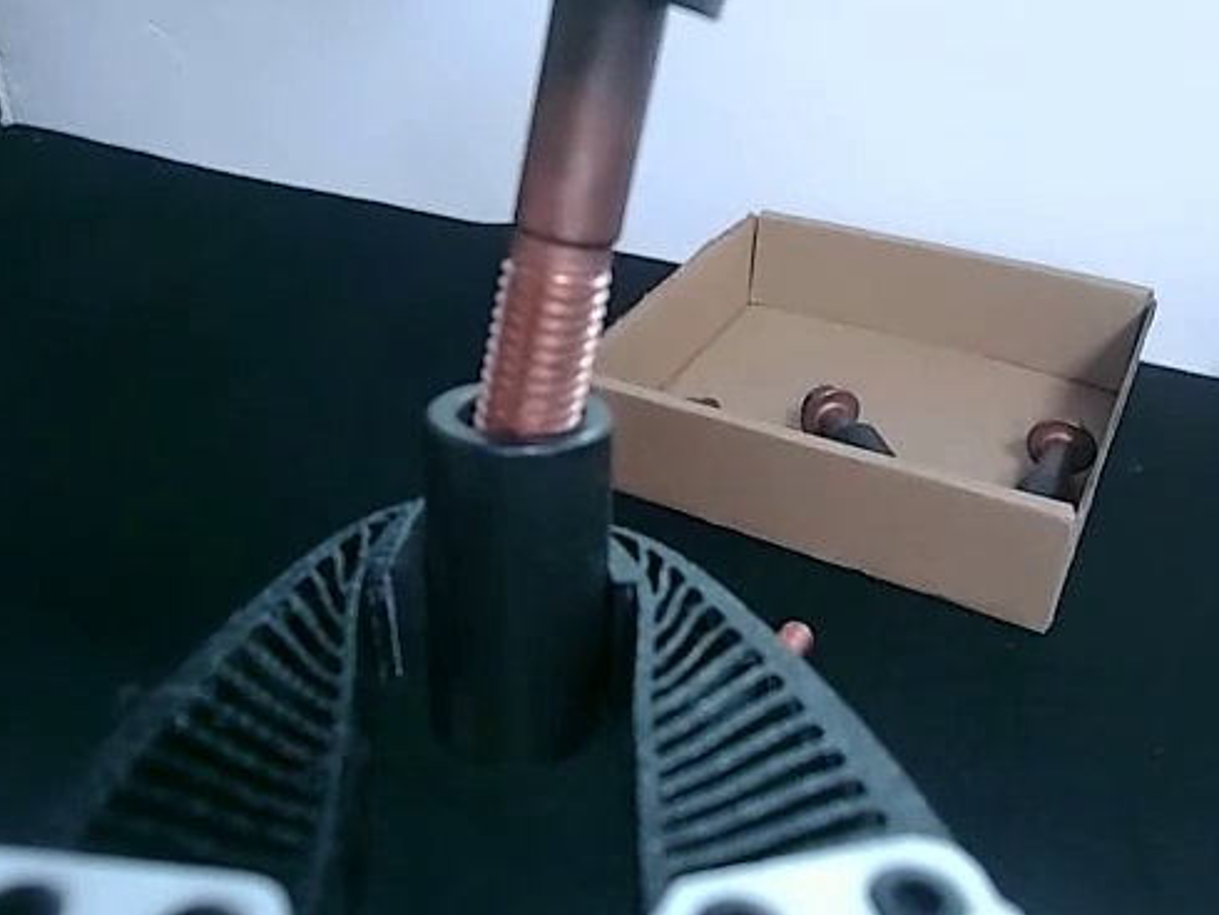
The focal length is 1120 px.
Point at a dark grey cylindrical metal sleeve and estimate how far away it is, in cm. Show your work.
Pixel: (516, 513)
Opposite edges: (424, 576), (605, 574)
Apparent span = sqrt((605 - 424)^2 + (576 - 574)^2) = 181 px
Actual span ≈ 1.8 cm
Depth = focal length * actual span / apparent span = 1120 * 1.8 / 181 = 11.1 cm
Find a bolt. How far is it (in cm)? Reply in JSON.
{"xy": [1063, 451], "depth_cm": 35.0}
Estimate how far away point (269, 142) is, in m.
0.602
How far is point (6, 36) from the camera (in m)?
0.663
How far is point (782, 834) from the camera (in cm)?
8.2
